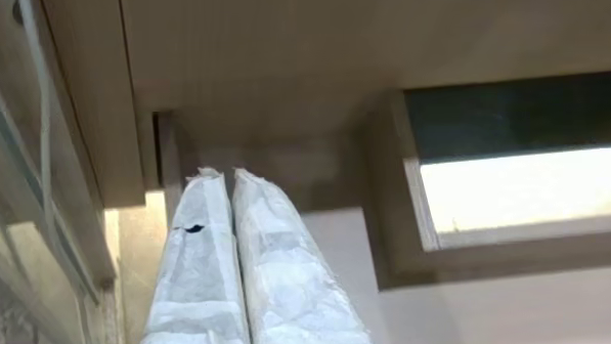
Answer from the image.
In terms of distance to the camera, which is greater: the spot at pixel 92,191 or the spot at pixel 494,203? The spot at pixel 494,203 lies farther out.
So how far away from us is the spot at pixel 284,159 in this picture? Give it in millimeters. 807 millimeters.
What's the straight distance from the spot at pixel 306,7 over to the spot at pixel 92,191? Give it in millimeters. 310 millimeters or so.
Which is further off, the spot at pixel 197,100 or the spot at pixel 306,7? The spot at pixel 197,100.
